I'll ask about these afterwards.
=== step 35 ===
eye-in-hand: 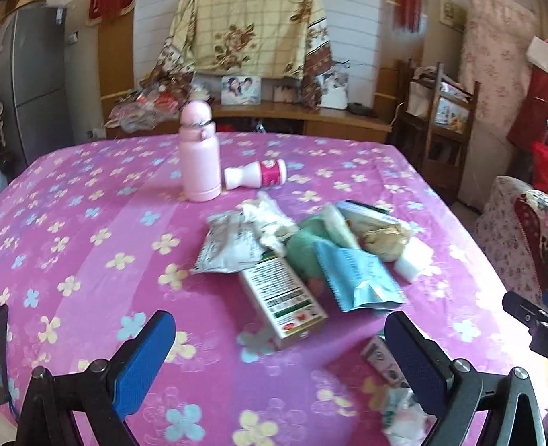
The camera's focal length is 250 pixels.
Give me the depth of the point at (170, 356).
roughly 7.7 inches

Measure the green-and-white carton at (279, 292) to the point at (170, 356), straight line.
roughly 5.0 inches

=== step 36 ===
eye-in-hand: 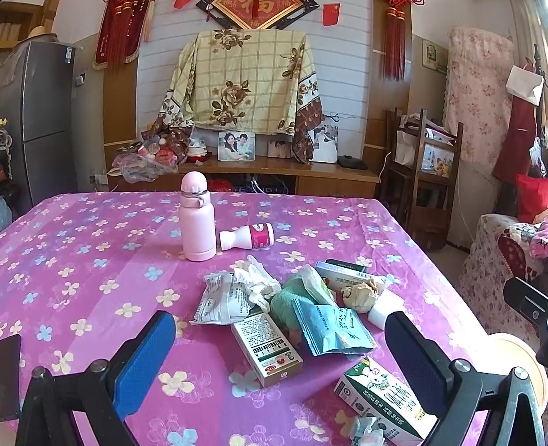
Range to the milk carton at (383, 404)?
roughly 6.8 inches

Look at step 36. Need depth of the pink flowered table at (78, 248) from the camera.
roughly 18.5 inches

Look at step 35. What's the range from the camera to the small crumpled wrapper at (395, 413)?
roughly 5.3 inches

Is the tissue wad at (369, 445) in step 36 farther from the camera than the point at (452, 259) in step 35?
no

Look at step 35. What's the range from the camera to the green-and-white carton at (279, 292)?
roughly 9.3 inches

